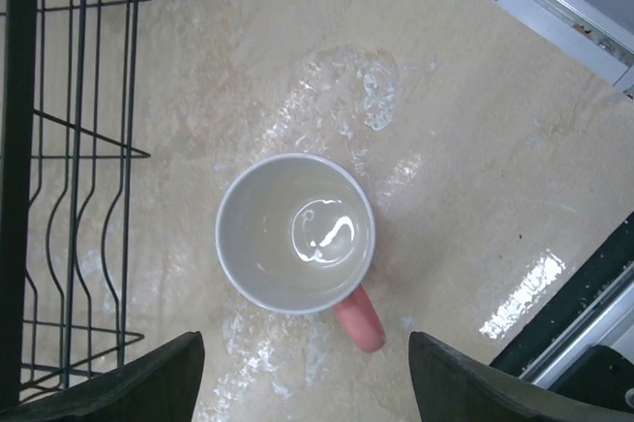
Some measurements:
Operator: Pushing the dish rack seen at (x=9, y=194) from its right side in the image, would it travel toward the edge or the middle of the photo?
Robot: the edge
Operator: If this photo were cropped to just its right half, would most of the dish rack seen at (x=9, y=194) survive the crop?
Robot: no
